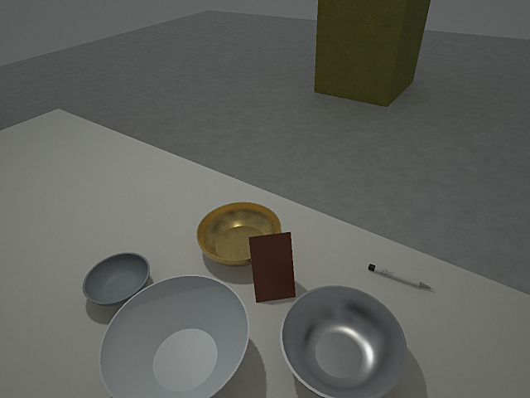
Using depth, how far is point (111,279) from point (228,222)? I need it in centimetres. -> 21
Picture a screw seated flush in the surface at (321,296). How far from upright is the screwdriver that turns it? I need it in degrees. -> 67
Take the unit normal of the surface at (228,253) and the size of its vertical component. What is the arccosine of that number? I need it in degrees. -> 0
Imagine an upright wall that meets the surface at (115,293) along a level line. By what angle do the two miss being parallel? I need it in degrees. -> 90
